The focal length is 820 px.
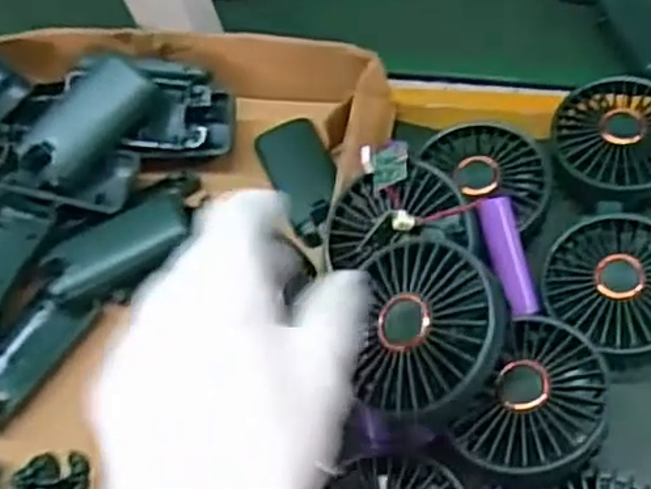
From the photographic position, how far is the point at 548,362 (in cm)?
40.7

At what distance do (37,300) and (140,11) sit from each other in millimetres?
195

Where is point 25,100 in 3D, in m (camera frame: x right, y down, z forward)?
(-0.191, -0.093, 0.590)

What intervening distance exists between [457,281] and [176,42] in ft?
0.972

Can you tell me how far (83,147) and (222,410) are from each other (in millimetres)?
314

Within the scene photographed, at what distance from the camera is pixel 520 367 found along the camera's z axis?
15.65 inches

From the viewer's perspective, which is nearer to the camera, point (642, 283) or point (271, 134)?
point (642, 283)

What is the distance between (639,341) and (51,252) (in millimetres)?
358

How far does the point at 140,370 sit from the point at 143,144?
29.7 cm

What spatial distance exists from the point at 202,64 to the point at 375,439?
284mm

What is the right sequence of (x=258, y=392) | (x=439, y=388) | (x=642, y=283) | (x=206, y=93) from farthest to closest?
(x=206, y=93)
(x=642, y=283)
(x=439, y=388)
(x=258, y=392)

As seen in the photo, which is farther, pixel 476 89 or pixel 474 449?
pixel 476 89

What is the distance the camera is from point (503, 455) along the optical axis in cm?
37.9

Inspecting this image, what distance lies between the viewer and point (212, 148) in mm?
570

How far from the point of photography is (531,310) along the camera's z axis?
0.430 meters

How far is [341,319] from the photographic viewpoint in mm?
311

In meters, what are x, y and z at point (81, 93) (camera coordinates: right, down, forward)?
(-0.147, -0.093, 0.556)

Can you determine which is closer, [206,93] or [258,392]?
[258,392]

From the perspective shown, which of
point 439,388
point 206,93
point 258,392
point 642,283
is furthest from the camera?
point 206,93

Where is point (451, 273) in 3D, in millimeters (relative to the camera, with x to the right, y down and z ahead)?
(60, 14, 384)

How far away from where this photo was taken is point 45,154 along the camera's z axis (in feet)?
1.822

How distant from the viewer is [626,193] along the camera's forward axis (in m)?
0.475

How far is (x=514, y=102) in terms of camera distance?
578 mm
